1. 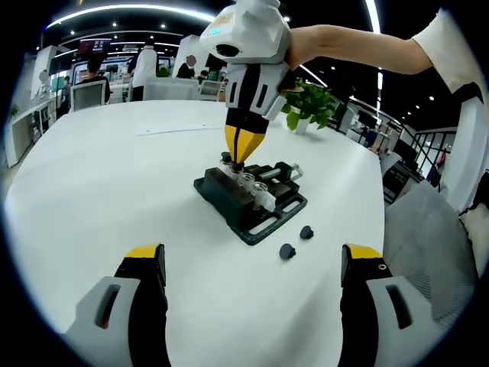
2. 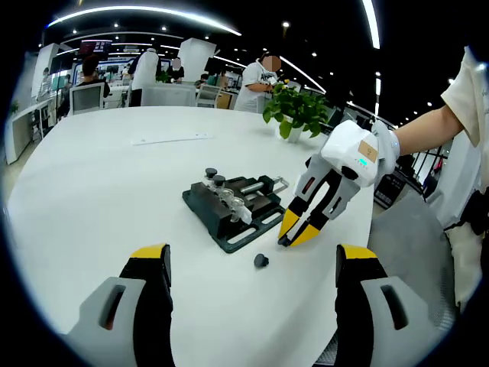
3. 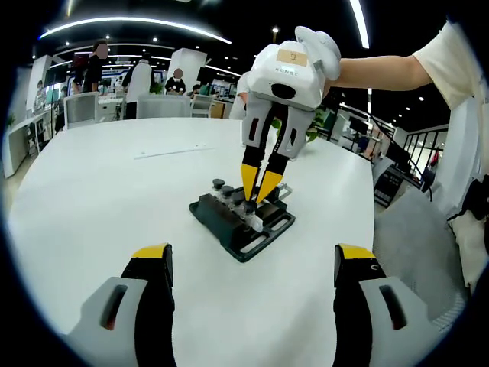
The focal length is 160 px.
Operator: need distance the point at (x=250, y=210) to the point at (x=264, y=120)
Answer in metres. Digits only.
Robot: 0.112
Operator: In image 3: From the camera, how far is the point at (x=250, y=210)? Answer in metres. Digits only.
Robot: 0.202
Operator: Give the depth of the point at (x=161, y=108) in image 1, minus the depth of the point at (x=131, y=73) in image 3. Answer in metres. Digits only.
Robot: -0.665
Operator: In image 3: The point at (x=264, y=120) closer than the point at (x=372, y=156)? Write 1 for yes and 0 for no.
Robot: 1
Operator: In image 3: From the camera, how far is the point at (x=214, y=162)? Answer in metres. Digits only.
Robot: 0.456
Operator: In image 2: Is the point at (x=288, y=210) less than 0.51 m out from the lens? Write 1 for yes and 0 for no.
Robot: 1
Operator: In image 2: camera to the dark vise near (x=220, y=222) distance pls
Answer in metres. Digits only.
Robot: 0.194
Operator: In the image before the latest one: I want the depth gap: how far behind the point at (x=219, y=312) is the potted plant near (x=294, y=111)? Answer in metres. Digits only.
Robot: 0.567
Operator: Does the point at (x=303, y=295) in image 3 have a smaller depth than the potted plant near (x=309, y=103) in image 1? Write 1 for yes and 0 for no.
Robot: 1
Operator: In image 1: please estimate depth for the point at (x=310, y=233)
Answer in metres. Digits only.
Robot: 0.198
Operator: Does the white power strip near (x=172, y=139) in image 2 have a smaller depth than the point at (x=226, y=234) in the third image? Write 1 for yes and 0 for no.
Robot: 0
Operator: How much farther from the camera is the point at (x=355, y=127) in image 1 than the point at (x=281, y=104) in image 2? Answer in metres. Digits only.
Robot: 2.881
